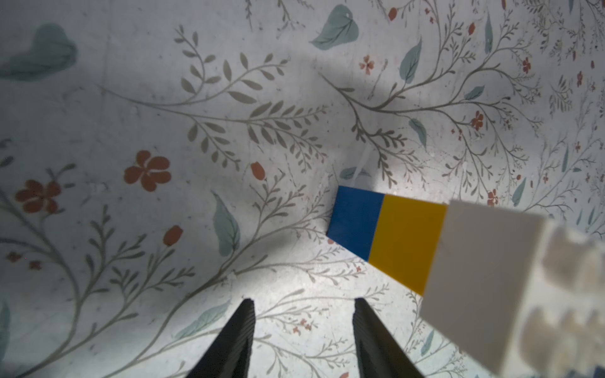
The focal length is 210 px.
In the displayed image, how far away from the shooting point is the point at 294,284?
128mm

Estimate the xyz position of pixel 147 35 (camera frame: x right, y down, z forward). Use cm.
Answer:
(-6.4, -6.0, 8.8)

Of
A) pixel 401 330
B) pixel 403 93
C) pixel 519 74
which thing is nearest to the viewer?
pixel 403 93

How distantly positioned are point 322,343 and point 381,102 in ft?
0.507

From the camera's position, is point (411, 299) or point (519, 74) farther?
point (519, 74)

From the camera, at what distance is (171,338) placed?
103 millimetres

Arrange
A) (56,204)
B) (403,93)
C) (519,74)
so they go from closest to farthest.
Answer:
1. (56,204)
2. (403,93)
3. (519,74)

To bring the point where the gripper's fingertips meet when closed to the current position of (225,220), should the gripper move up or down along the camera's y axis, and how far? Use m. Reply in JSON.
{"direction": "up", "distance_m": 0.036}

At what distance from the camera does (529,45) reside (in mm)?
205

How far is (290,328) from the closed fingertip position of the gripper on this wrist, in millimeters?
46

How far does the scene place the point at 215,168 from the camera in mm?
104

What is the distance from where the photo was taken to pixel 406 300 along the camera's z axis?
0.558 ft

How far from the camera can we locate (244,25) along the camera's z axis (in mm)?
102

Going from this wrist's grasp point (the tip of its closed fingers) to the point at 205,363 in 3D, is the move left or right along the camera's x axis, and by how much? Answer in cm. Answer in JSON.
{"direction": "left", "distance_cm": 2.8}

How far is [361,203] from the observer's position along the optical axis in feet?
0.365

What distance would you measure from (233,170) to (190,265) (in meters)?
0.048

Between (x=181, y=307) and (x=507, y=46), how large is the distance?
0.313 m

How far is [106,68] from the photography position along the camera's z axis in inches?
3.30

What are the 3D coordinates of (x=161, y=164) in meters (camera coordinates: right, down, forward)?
(-0.063, -0.010, 0.094)

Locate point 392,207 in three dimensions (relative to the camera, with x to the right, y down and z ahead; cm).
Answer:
(4.0, 0.8, 9.4)

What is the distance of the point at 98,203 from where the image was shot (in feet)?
0.285

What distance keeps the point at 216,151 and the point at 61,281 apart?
78mm

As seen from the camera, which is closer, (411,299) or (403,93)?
(403,93)

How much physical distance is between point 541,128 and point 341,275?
27.8 cm

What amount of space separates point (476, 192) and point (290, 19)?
0.673 ft

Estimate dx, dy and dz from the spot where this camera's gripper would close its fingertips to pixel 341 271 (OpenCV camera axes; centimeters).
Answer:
(2.7, 0.1, 4.6)

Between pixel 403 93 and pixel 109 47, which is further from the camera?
pixel 403 93
